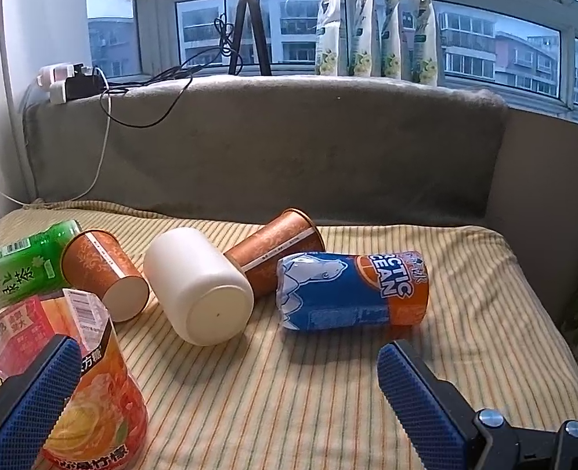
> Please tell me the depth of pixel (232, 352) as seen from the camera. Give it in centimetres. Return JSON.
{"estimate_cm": 28.0}
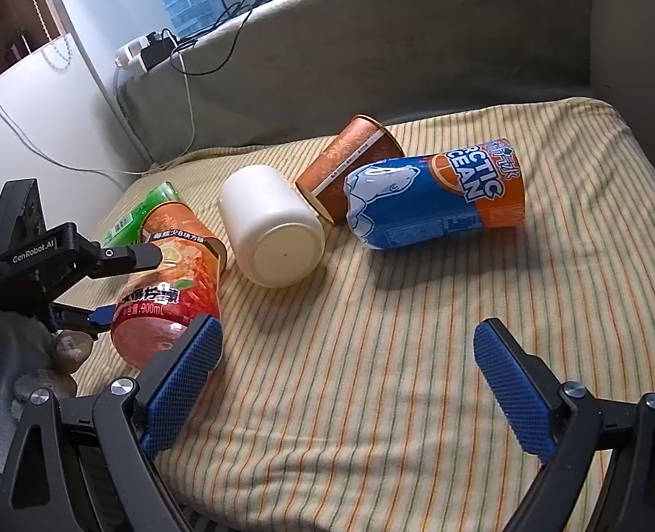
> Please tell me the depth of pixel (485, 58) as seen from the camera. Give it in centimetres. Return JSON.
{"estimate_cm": 32.5}
